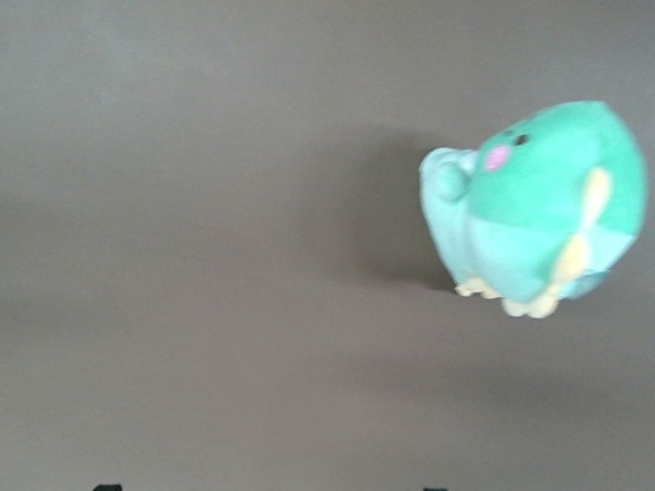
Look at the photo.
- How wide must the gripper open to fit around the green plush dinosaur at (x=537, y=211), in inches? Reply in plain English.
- Measured across, the green plush dinosaur at (x=537, y=211) comes to 4.5 in.
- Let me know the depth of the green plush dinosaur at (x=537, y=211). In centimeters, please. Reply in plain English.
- Seen from the camera, the green plush dinosaur at (x=537, y=211) lies at a depth of 29.5 cm.
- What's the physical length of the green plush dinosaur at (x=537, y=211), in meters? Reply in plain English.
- Judging from the image, the green plush dinosaur at (x=537, y=211) is about 0.168 m long.
